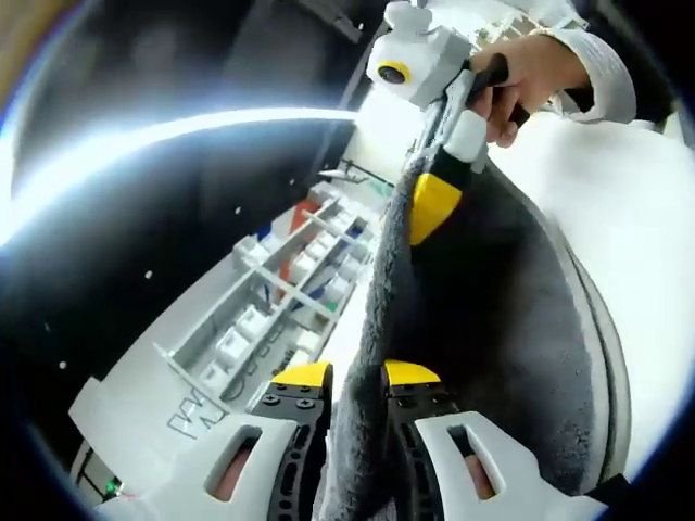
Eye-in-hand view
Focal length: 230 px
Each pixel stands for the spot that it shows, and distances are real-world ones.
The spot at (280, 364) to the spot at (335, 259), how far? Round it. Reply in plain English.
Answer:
The distance of the spot at (280, 364) from the spot at (335, 259) is about 2.3 m.
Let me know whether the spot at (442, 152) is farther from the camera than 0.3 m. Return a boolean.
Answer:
False
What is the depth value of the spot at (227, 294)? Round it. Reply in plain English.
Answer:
The depth of the spot at (227, 294) is 2.2 m.
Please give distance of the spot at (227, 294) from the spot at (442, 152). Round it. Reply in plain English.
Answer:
The segment joining the spot at (227, 294) and the spot at (442, 152) has a length of 2.6 m.
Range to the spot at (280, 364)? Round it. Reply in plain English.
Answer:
The spot at (280, 364) is at a depth of 2.5 m.
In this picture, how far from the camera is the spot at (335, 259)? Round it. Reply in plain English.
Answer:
Looking through the camera, the spot at (335, 259) is about 4.3 m away.
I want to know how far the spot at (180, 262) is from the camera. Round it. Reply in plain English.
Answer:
Judging by eye, the spot at (180, 262) is 2.4 m from the camera.
